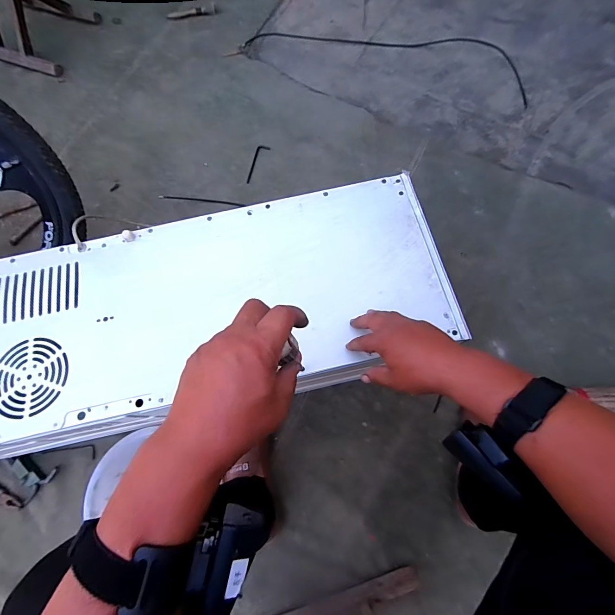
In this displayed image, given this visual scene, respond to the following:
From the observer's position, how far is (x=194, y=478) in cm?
21.3

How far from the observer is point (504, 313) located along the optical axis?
77.9 centimetres

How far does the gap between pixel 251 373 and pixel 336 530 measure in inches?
23.19

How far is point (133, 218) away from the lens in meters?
0.846

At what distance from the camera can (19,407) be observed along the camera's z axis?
0.485 meters

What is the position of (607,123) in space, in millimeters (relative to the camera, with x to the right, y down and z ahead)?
(835, -511, 918)

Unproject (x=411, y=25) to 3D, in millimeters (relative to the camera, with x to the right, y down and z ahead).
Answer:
(334, -903, 1057)

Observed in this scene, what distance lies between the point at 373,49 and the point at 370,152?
38.3cm

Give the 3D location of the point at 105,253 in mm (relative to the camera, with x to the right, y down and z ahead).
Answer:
(-334, -90, 545)

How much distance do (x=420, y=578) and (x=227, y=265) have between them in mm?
693

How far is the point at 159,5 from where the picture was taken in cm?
102.1

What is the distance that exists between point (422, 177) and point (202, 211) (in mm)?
595

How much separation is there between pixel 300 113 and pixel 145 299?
717mm

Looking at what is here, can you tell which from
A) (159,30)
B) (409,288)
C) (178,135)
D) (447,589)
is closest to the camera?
(409,288)

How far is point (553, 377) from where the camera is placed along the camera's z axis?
71.1 cm

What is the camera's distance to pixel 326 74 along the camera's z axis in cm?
97.9

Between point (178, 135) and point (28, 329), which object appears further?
point (178, 135)

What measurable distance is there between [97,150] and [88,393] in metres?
0.742

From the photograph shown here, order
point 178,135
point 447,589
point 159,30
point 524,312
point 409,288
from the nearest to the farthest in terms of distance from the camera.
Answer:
point 409,288 < point 447,589 < point 524,312 < point 178,135 < point 159,30

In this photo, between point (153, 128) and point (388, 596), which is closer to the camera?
point (388, 596)

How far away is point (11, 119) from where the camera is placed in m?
0.570

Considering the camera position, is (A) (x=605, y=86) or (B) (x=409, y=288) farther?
(A) (x=605, y=86)

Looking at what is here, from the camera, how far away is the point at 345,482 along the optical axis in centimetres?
69.4
